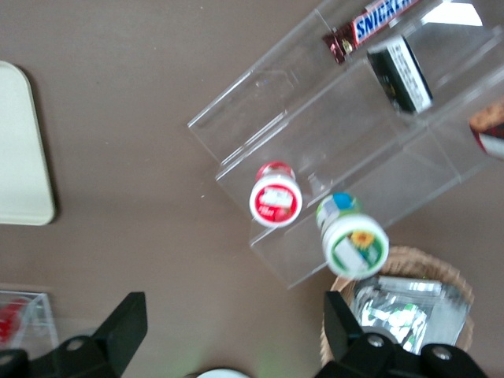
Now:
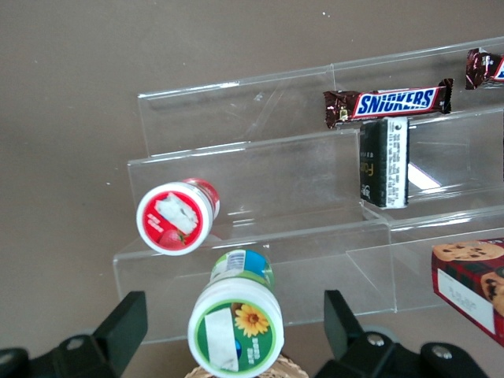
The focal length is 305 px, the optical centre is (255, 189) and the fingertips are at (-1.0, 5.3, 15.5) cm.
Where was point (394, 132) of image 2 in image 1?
[397, 53]
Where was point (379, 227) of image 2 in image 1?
[419, 129]
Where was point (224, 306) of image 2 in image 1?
[342, 238]
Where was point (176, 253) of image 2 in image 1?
[289, 222]
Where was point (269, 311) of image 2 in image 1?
[370, 227]
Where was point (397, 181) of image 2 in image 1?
[416, 87]
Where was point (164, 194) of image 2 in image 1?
[262, 190]
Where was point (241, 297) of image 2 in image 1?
[349, 228]
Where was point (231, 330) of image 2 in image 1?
[353, 249]
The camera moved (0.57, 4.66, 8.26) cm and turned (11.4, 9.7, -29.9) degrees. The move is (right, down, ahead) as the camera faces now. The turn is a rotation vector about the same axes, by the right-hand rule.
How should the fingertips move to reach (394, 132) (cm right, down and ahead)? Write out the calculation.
Match in image 1: (397, 53)
Lens distortion: small
Without the rotation = (397, 53) rotated by (-11.4, -9.7, 29.9) degrees = (364, 190)
Parallax in y = 190 - 132 = 58 px
Pixels from centre = 190 - 189 = 1 px
Depth = (focal length * move down - pixels from centre * move ahead) / parallax = (305 * 4.66 - 1 * 8.26) / 58 = (1421.3 - 8.26) / 58 = 1413.04 / 58 = 24.4 cm
Right of the camera = (x - centre x) * depth / focal length = (394 - 255) * 24.4 / 305 = 11.1 cm
Down from the camera = (y - centre y) * depth / focal length = (132 - 189) * 24.4 / 305 = -4.6 cm
From the fingertips = (right, down, depth) - fingertips = (11.1, -4.6, 24.4) - (-1.0, 5.3, 15.5) = (12.1, -9.9, 8.9) cm
Between the fingers? no
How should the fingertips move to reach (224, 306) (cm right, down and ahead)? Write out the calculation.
Match in image 1: (342, 238)
Lens distortion: small
Without the rotation = (342, 238) rotated by (-11.4, -9.7, 29.9) degrees = (241, 324)
Parallax in y = 324 - 306 = 18 px
Pixels from centre = 324 - 189 = 135 px
Depth = (focal length * move down - pixels from centre * move ahead) / parallax = (305 * 4.66 - 135 * 8.26) / 18 = (1421.3 - 1115.1) / 18 = 306.2 / 18 = 17.0 cm
Right of the camera = (x - centre x) * depth / focal length = (224 - 255) * 17.0 / 305 = -1.7 cm
Down from the camera = (y - centre y) * depth / focal length = (306 - 189) * 17.0 / 305 = 6.5 cm
From the fingertips = (right, down, depth) - fingertips = (-1.7, 6.5, 17.0) - (-1.0, 5.3, 15.5) = (-0.7, 1.2, 1.5) cm
Between the fingers? maybe
